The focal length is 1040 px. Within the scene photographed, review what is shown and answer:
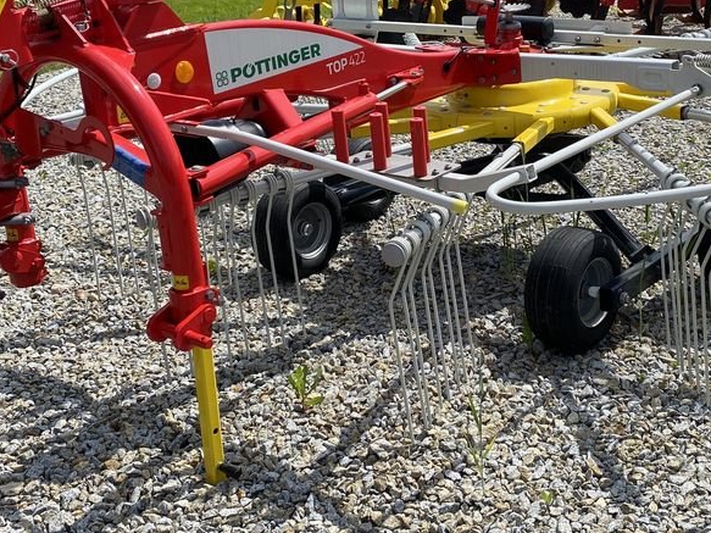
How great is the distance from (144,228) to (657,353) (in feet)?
9.66

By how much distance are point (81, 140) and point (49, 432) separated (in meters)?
1.18

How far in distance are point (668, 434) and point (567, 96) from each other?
161 centimetres

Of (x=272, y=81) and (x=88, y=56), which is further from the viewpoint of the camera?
(x=272, y=81)

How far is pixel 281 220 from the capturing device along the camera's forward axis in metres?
5.06

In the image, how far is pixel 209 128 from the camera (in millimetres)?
3671

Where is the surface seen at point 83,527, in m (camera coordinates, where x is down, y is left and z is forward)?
(0.81, 0.85, 3.46)

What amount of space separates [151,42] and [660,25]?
7.51m

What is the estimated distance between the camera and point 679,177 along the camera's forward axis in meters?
3.77

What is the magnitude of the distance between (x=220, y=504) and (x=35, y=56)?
5.07 ft

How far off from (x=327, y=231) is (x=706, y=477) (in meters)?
2.48

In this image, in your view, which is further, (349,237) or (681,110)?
(349,237)

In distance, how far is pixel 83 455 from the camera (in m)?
3.86

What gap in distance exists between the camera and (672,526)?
3.14 meters

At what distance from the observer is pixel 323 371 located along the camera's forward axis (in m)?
4.27

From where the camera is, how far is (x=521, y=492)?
3.39m

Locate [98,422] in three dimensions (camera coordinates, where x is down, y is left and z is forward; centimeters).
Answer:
(57, 95, 407)

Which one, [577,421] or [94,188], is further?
[94,188]

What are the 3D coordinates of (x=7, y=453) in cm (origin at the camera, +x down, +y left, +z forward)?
(66, 123, 392)

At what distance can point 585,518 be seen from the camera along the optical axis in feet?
10.6

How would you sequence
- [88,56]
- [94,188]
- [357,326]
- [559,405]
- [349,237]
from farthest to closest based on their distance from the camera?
1. [94,188]
2. [349,237]
3. [357,326]
4. [559,405]
5. [88,56]

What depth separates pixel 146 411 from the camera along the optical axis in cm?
411

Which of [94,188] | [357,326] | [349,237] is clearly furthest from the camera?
[94,188]
